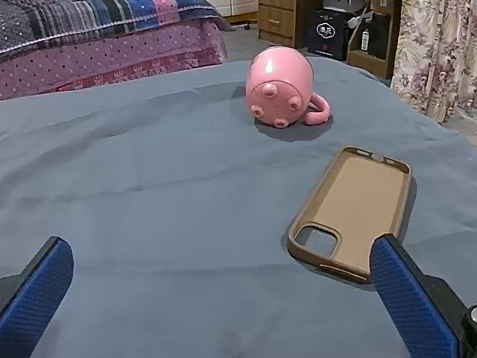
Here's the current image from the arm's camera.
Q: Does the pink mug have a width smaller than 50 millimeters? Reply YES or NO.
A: NO
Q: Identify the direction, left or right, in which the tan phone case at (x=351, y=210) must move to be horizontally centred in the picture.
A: left
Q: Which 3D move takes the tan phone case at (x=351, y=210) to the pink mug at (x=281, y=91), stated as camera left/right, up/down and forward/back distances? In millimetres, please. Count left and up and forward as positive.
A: (41, 108, 101)
